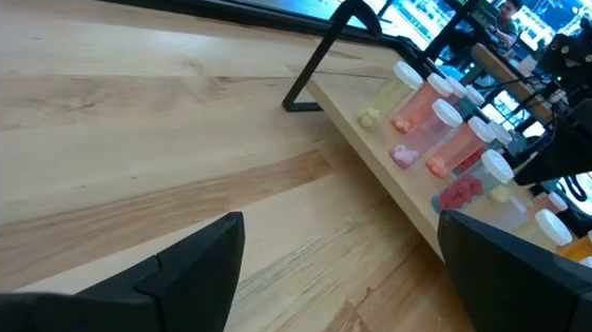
**By how much does the camera's distance to point <289, 18> exceed its distance to point <361, 152>?
A. 414 mm
B. 263 mm
C. 167 mm**
C

**Which one is less deep in the scene, point <530, 17> or point <492, 164>?
A. point <530, 17>
B. point <492, 164>**
B

**Guess how far point <533, 227> is from the lens.
A. 234 mm
B. 450 mm
C. 868 mm
D. 1674 mm**
A

**Estimate how far from the lens point <432, 178> is.
A. 215 mm
B. 311 mm
C. 451 mm**
B

**Find the distance between point <387, 186> and the camera.
A. 281 mm
B. 589 mm**
A

**How far does point <387, 186> sit from point <432, 178>?
A. 59 mm
B. 108 mm**
A

